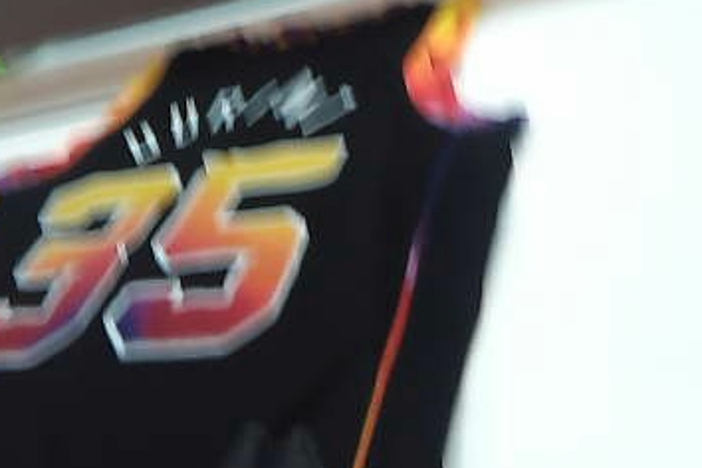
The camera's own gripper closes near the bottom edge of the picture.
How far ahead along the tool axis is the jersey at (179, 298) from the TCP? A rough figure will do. 0.29 meters
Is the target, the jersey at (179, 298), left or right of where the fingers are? left
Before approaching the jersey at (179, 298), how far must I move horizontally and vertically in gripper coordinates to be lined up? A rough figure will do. 0.10 meters left, then 0.25 meters down
